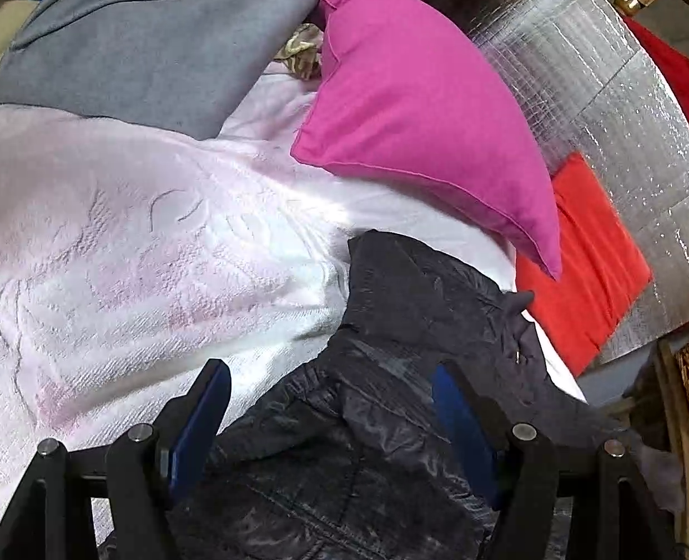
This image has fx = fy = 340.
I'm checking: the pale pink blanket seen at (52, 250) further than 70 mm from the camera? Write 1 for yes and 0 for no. 1
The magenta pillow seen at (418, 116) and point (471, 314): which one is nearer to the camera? the magenta pillow seen at (418, 116)
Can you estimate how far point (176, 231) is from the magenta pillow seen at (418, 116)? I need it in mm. 196 mm
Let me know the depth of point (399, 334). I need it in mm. 256 mm
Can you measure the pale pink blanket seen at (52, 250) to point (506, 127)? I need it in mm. 377 mm
